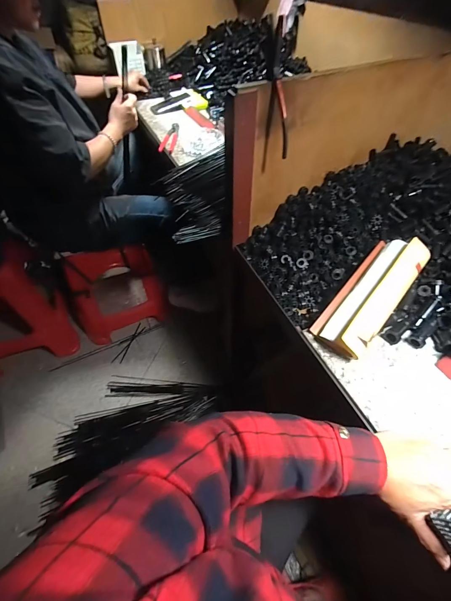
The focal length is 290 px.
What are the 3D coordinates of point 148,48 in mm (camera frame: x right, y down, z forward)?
(-345, -1126, 1312)

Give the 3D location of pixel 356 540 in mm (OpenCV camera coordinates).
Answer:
(416, 765, 935)

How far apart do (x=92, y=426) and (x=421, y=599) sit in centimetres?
116.6

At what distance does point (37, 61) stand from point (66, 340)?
1064 mm

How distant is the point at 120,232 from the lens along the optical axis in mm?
1010

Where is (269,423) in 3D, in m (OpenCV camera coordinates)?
(0.047, 0.132, 0.315)

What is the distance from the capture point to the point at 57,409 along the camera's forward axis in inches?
48.54

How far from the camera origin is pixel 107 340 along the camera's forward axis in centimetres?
143.4

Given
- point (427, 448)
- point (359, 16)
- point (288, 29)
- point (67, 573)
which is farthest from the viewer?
point (288, 29)

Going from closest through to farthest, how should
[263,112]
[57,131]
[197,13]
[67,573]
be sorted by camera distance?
[67,573] → [263,112] → [57,131] → [197,13]

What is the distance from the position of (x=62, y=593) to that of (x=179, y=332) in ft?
4.102

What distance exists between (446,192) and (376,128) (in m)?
0.185

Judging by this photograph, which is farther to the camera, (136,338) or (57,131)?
(136,338)

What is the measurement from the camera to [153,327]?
149.9cm

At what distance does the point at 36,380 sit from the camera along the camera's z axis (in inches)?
51.75

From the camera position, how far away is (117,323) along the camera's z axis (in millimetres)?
1454

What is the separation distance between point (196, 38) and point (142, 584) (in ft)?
6.139

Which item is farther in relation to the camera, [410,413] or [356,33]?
[356,33]

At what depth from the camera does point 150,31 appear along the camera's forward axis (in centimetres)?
131.0

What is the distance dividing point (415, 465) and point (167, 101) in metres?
1.415

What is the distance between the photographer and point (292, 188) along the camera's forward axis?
0.594 metres

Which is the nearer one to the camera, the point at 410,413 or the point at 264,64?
the point at 410,413

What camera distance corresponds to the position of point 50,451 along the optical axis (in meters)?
1.134
